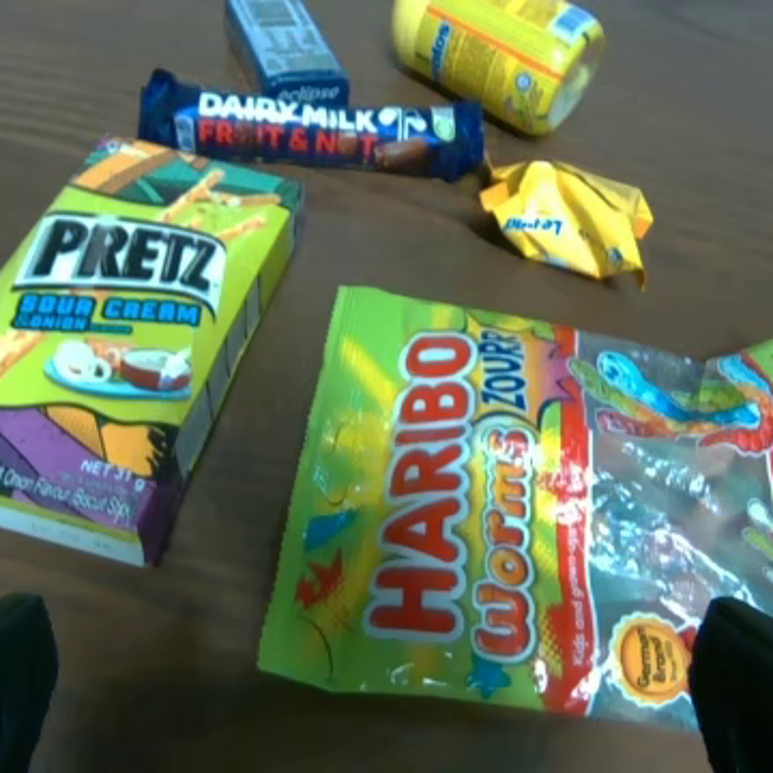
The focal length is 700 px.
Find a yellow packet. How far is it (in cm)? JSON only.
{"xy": [574, 217], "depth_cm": 27.7}
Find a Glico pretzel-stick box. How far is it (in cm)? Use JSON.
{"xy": [41, 439], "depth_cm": 18.5}
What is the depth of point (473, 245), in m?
0.297
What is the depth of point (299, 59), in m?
0.316
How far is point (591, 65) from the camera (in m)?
0.335
